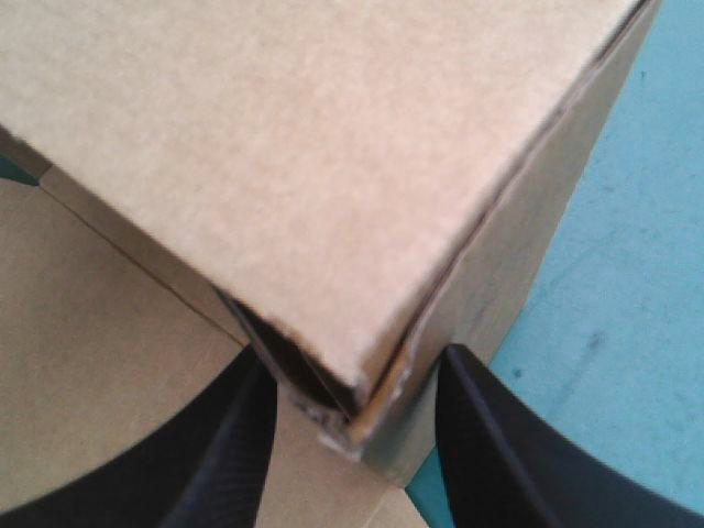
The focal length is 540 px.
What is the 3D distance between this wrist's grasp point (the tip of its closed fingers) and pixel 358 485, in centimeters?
15.1

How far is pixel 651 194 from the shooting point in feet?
0.89

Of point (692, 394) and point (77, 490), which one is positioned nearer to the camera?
point (77, 490)

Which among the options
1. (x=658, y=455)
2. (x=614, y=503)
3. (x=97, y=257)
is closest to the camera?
(x=614, y=503)

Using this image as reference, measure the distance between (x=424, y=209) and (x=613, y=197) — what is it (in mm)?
235

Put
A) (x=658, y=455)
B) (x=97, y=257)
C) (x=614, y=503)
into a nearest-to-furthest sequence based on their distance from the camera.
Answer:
1. (x=614, y=503)
2. (x=658, y=455)
3. (x=97, y=257)

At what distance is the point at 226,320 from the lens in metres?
0.27

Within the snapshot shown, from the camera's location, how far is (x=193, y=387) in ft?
0.88

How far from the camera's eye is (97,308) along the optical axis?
28.5cm

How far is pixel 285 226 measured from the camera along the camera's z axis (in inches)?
3.06

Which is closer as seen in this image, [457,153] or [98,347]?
[457,153]

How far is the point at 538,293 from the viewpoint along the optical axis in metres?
0.27

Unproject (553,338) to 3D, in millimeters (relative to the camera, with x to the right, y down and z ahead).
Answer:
(96, 47, 259)

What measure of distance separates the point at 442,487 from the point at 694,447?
10.8cm

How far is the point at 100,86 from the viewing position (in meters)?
0.09

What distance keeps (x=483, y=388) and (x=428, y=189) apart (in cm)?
4.1

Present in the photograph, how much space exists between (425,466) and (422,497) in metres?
0.01

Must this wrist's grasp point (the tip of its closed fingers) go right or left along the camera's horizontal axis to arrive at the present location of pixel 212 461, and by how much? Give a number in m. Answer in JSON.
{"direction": "left", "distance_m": 0.020}

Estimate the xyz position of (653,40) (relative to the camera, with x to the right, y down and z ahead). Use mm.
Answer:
(166, -108, 300)

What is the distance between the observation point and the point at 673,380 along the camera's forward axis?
0.796 feet

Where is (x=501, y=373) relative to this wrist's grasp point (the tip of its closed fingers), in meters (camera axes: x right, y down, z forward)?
(0.070, 0.032, 0.136)

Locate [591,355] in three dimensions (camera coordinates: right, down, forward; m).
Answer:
(0.111, 0.054, 0.253)

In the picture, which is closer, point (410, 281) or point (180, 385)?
point (410, 281)

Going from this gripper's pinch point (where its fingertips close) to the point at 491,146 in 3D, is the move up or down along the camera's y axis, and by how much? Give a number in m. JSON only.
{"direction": "up", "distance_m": 0.045}

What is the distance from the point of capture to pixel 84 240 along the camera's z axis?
29.1cm

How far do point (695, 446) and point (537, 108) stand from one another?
0.22 meters

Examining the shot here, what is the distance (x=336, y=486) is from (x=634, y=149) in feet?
0.73
